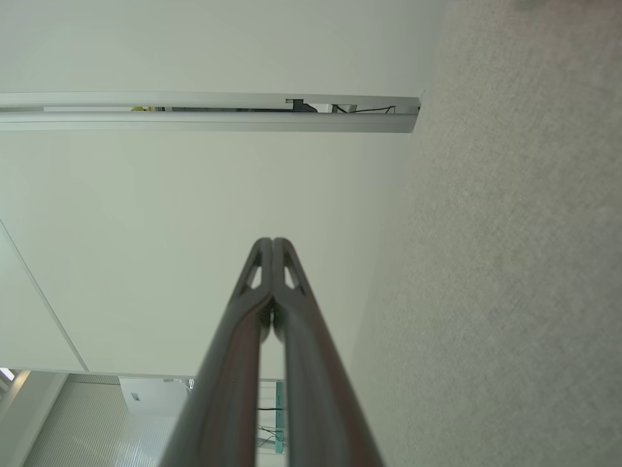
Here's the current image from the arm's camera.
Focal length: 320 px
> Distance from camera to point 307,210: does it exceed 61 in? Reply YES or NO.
NO
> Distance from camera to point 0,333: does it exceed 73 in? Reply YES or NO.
NO
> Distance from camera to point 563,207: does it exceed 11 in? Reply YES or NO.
NO
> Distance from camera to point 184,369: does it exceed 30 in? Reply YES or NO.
YES
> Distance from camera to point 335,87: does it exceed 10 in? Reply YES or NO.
YES
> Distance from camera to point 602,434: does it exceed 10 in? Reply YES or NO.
NO
